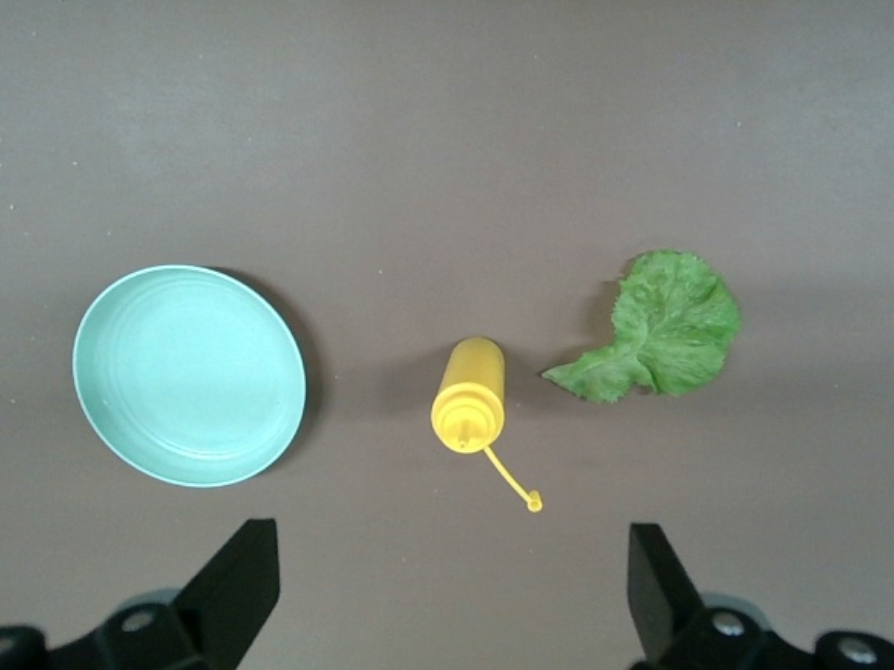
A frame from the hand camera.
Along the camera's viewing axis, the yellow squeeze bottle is 37.4 centimetres out.
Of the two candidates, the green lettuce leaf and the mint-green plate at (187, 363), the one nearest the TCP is the green lettuce leaf.
